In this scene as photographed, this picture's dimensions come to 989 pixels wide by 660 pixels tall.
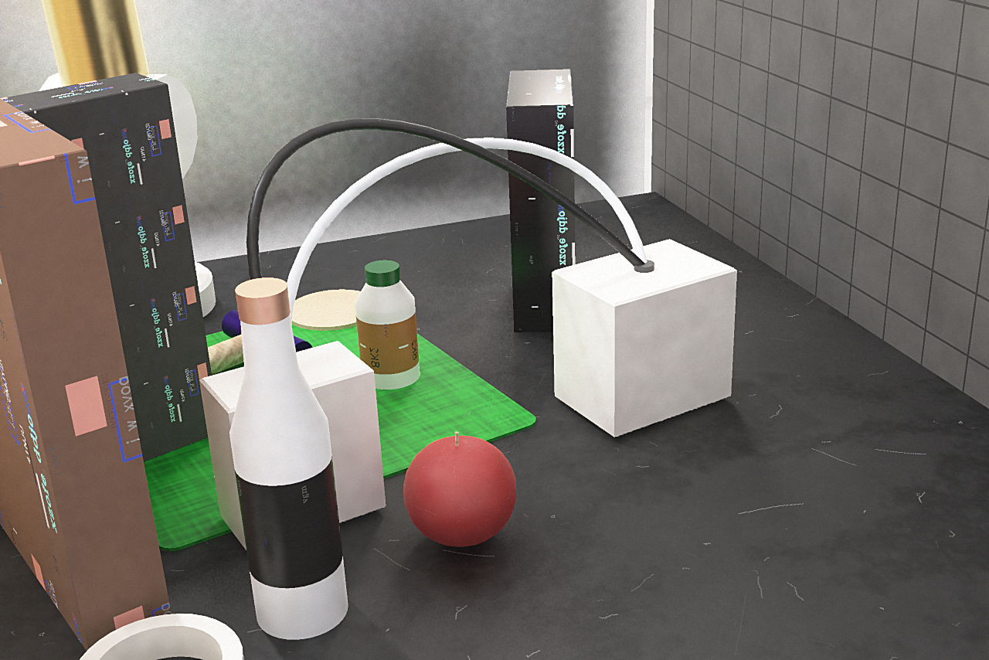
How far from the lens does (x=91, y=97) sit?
2.865 ft

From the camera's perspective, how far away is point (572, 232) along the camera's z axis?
114.7 centimetres

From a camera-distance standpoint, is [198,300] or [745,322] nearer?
[198,300]

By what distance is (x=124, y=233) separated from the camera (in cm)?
91.9

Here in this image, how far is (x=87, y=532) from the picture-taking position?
2.453ft

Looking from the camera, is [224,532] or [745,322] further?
[745,322]

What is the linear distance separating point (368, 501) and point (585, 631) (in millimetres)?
204

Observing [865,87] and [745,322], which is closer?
[865,87]

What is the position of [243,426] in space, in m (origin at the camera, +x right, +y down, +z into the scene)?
(-0.150, 0.058, 0.732)

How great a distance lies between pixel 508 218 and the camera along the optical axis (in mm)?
1492

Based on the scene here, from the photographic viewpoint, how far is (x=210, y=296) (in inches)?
49.49

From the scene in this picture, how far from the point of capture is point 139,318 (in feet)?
3.11

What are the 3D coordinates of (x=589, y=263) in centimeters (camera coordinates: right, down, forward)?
(7.9, -5.5, 102.1)

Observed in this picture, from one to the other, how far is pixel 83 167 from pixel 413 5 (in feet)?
2.72

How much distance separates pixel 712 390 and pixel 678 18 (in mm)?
564

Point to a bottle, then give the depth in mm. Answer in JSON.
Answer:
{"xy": [387, 327], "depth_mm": 1063}

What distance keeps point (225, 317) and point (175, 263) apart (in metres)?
0.24

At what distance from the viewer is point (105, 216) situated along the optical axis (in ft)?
2.97
